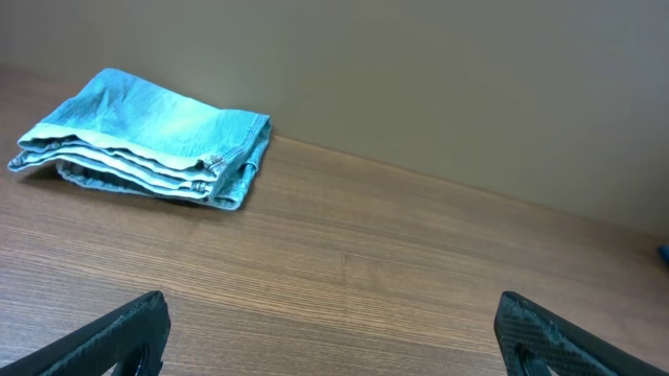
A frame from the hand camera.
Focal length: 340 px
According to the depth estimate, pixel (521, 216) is 623 mm from the camera.
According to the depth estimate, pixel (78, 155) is 320 mm from the camera.
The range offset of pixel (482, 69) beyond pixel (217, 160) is 157 mm.
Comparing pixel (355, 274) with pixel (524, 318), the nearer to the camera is pixel (524, 318).
